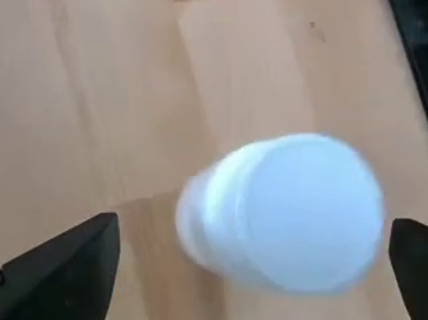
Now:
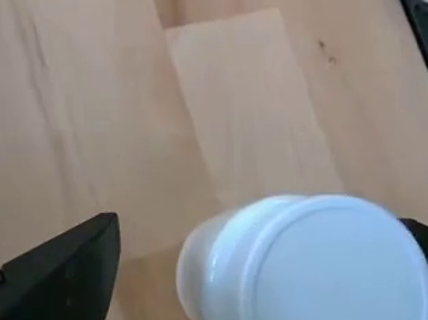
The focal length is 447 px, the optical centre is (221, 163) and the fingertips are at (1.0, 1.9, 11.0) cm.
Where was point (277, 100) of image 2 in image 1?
[270, 70]
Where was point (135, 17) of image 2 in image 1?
out of view
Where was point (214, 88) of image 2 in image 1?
[215, 56]
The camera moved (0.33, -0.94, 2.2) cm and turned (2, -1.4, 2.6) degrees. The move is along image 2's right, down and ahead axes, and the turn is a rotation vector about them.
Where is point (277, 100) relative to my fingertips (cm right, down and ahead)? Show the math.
Match in image 1: (270, 70)
Lens distortion: small
Without the rotation = (270, 70) rotated by (-2, 1.4, -2.6) degrees = (277, 84)
Shift in y = 84 - 100 = -16 px
Pixels from centre = 84 - 163 = -79 px
Depth = (focal length · move down - pixels from centre · move ahead) / shift = (447 · (-0.94) - (-79) · 2.2) / (-16) = (-420.18 - (-173.8)) / (-16) = -246.38 / (-16) = 15.4 cm
Right of the camera = (x - centre x) · depth / focal length = (277 - 221) · 15.4 / 447 = 1.9 cm
Down from the camera = (y - centre y) · depth / focal length = (100 - 163) · 15.4 / 447 = -2.2 cm
Offset = (right, down, depth) - fingertips = (1.9, -2.2, 15.4) - (1.0, 1.9, 11.0) = (0.9, -4.1, 4.4) cm
Between the fingers? no
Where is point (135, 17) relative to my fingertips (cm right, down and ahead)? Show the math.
Match in image 1: out of view, so can't triangulate
Depth ≈ 15.9 cm
Right of the camera = (x - centre x) · depth / focal length = (135 - 221) · 15.9 / 447 = -3.1 cm
Down from the camera = (y - centre y) · depth / focal length = (17 - 163) · 15.9 / 447 = -5.2 cm
Offset = (right, down, depth) - fingertips = (-3.1, -5.2, 15.9) - (1.0, 1.9, 11.0) = (-4.1, -7.1, 4.9) cm
Between the fingers? no
